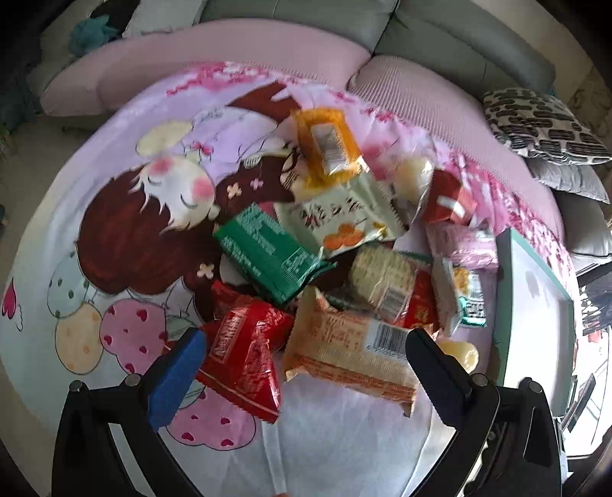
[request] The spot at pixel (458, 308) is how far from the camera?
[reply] 15.0 centimetres.
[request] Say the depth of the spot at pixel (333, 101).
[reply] 27.8 centimetres from the camera.
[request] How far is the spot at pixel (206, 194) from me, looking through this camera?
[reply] Roughly 18.7 centimetres from the viewpoint.
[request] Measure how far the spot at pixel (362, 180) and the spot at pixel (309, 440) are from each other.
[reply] It's about 21.1 centimetres.
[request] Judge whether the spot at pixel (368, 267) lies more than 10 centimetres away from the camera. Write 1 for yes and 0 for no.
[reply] 1
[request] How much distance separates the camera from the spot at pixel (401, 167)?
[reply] 20.7 centimetres or so.
